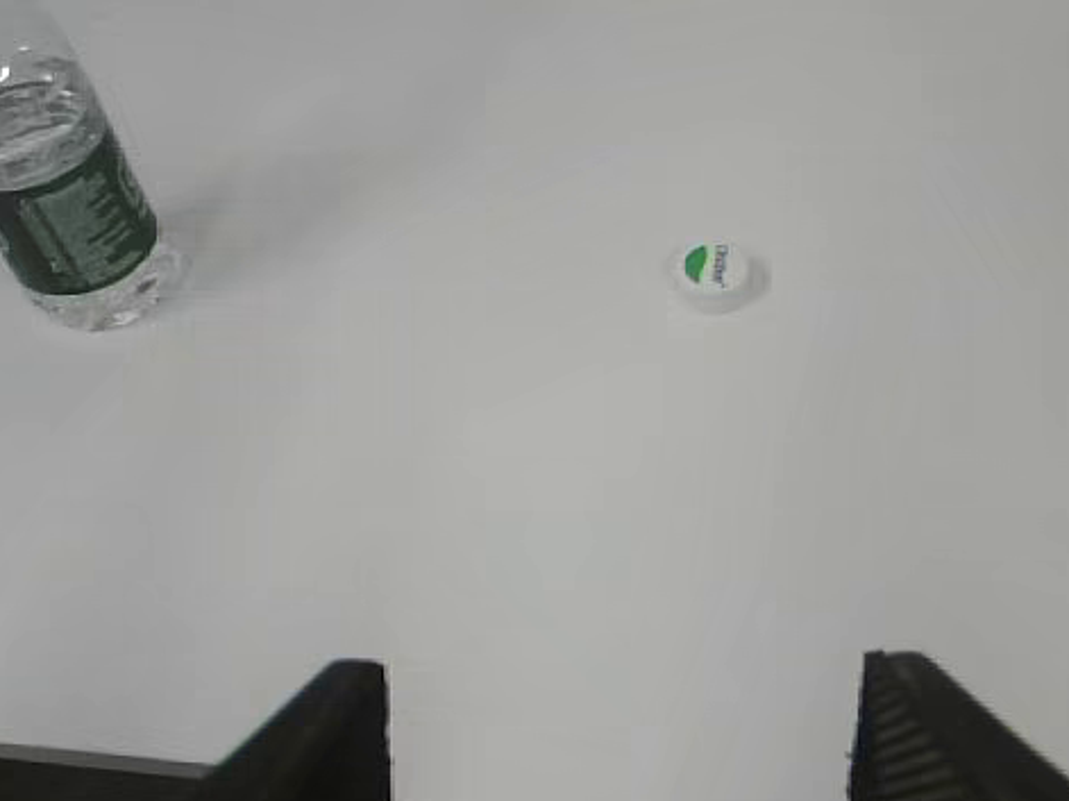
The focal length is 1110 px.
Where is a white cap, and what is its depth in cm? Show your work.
Pixel: (713, 273)
Endpoints: (675, 276), (752, 276)
Size in the image = 752 - 675 = 77 px
True size: about 3.1 cm
Depth = focal length * true size / size in the image = 1110 * 3.1 / 77 = 44.7 cm
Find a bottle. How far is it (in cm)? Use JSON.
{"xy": [19, 130], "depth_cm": 38.9}
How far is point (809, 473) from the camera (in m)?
0.411
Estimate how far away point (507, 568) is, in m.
0.394
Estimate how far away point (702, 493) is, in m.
0.408
